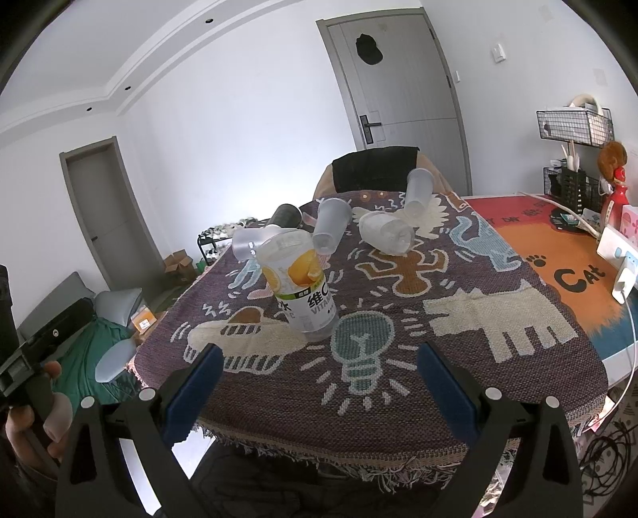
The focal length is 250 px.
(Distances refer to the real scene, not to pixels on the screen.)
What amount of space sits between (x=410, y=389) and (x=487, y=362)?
0.088 meters

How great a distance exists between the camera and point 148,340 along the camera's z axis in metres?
0.377

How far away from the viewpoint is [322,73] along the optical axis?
1.424 m

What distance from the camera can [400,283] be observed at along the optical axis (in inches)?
14.17

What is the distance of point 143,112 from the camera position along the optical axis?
174.2 cm

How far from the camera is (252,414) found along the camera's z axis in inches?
9.00

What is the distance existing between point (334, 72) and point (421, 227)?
1687mm

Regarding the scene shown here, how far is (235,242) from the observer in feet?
1.852

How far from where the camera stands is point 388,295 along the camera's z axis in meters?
0.341

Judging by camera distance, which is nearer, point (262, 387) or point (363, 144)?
point (262, 387)

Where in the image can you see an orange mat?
(558, 255)

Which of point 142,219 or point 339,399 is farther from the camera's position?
point 142,219

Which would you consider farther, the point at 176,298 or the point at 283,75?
the point at 176,298

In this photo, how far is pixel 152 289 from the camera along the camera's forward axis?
2474mm

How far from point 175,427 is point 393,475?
0.668 feet

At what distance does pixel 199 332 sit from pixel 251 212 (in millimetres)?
1996

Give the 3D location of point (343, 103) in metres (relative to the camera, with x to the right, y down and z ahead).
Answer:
(0.189, -1.298, 1.540)

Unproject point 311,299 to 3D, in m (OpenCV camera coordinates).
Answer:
(-0.008, 0.028, 0.262)
